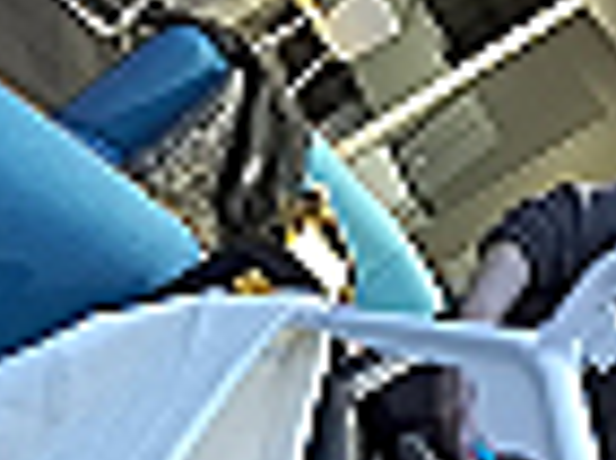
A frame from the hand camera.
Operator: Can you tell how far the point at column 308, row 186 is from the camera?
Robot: 1.88 m.
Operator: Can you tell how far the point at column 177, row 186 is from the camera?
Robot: 1.68 m.
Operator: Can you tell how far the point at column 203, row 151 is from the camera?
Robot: 1.68 m.
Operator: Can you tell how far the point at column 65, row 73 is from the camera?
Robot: 2.94 m.
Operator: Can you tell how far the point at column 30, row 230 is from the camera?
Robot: 0.83 m.
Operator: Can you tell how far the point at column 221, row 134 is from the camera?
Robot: 1.69 m.
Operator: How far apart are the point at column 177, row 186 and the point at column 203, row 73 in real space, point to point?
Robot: 0.24 m.
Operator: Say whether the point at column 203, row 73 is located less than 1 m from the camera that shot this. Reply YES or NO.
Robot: NO.
